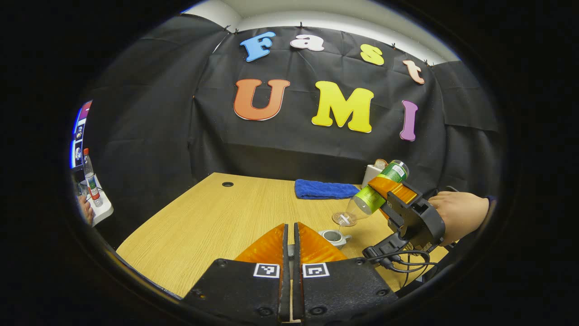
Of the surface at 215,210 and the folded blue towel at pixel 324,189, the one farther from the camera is the folded blue towel at pixel 324,189.
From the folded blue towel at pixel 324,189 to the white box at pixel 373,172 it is 26.7 centimetres.
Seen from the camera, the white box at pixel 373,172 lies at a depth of 60.9 centimetres.
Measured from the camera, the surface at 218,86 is 64.7 centimetres away.
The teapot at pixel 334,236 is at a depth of 26.4 centimetres.
